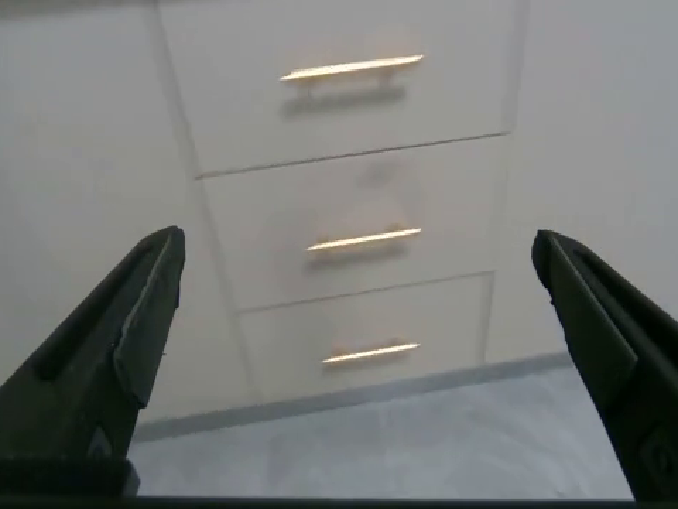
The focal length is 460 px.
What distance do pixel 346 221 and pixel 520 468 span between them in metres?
0.513

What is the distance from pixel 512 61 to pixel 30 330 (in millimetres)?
790

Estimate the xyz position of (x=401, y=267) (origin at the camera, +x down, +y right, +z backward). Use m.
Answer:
(0.021, 0.101, -0.751)

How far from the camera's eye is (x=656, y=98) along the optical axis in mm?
671

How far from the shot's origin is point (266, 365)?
0.827 m

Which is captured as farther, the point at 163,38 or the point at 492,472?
the point at 492,472

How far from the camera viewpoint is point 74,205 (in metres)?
0.593

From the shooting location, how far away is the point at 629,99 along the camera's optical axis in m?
0.664

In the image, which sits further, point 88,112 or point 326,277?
point 326,277

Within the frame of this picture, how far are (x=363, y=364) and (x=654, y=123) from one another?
61.4 cm

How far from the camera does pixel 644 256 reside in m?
0.862

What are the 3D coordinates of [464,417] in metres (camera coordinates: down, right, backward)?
(0.302, 0.231, -0.860)

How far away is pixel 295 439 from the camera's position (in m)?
0.841

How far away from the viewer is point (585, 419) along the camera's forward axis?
0.850 m

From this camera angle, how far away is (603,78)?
2.094ft

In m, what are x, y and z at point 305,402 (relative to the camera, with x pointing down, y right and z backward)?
(0.289, -0.065, -0.906)

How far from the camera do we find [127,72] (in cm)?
51.7

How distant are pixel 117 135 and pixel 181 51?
0.129 meters

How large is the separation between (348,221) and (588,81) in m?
0.381

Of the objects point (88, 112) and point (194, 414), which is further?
point (194, 414)

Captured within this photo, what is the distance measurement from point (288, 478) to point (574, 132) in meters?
0.710
